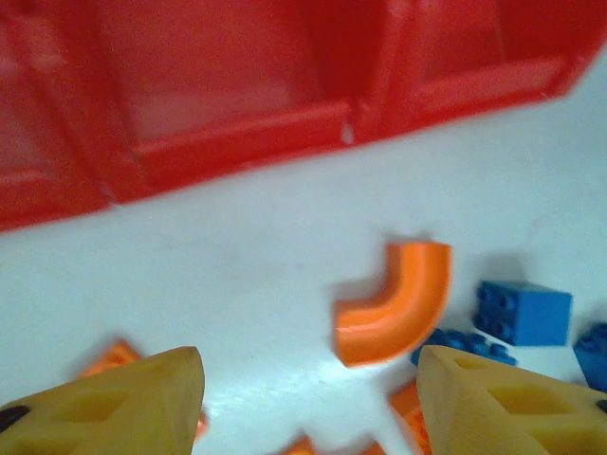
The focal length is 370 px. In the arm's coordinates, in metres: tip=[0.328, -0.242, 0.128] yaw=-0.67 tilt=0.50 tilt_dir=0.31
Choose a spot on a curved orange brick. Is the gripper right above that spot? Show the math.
Curved orange brick: at (377, 327)
Going straight down, the gripper lands at: (250, 286)
Offset right in the image ~ 0.069 m
Offset up in the image ~ -0.026 m
Image right, in the arm's axes = (cos(yaw), sin(yaw)) = (cos(-0.67), sin(-0.67)) = (0.784, -0.621)
Image up, in the arm's axes = (-sin(yaw), cos(yaw)) = (0.621, 0.784)
Move = offset right * image right + offset up * image up = 0.069 * (0.784, -0.621) + (-0.026) * (0.621, 0.784) = (0.038, -0.063) m
Target = tip + move = (0.328, -0.242) + (0.038, -0.063) = (0.366, -0.305) m
Length of the move = sqrt(0.038**2 + (-0.063)**2) = 0.074 m
Lined up (within 0.02 m)? 0.074 >= 0.02, so no
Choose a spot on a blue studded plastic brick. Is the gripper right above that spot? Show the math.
Blue studded plastic brick: at (524, 313)
Going straight down, the gripper lands at: (250, 286)
Offset right in the image ~ 0.149 m
Offset up in the image ~ -0.020 m
Image right, in the arm's axes = (cos(yaw), sin(yaw)) = (cos(-0.67), sin(-0.67)) = (0.784, -0.621)
Image up, in the arm's axes = (-sin(yaw), cos(yaw)) = (0.621, 0.784)
Move = offset right * image right + offset up * image up = 0.149 * (0.784, -0.621) + (-0.020) * (0.621, 0.784) = (0.104, -0.108) m
Target = tip + move = (0.328, -0.242) + (0.104, -0.108) = (0.432, -0.350) m
Length of the move = sqrt(0.104**2 + (-0.108)**2) = 0.150 m
Lined up (within 0.02 m)? 0.150 >= 0.02, so no
